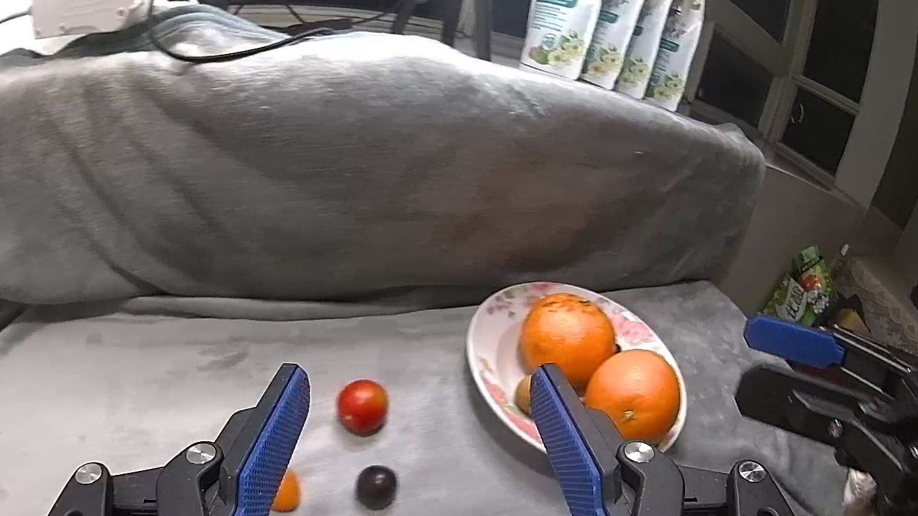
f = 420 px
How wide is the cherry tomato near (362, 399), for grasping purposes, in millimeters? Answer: 30 mm
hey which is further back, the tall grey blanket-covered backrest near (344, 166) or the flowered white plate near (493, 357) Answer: the flowered white plate
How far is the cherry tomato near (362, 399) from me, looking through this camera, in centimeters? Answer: 23.3 cm
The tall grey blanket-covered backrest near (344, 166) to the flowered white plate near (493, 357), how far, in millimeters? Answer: 166 mm
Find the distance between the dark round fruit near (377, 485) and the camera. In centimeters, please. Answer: 19.6 cm
